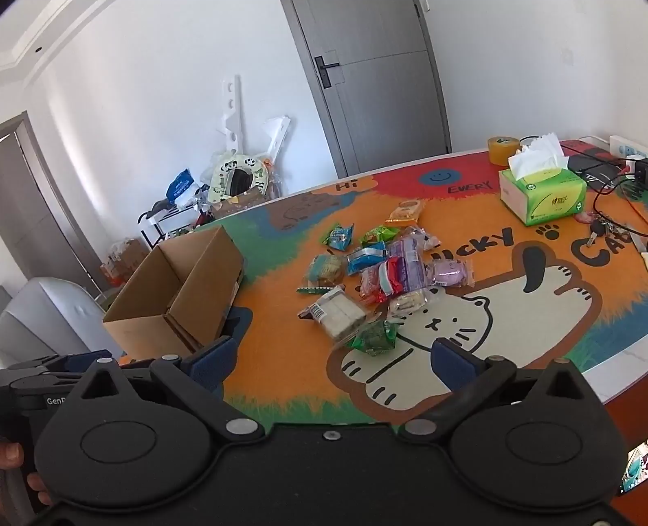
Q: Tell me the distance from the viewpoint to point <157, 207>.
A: 83.2 in from the camera.
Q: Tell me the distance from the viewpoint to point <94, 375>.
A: 2.6 in from the camera.
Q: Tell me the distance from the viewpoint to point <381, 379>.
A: 11.2 in from the camera.
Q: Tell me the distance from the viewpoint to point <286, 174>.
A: 83.3 in from the camera.
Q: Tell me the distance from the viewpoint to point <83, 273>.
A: 89.2 in from the camera.
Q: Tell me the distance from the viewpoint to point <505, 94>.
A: 39.1 in from the camera.
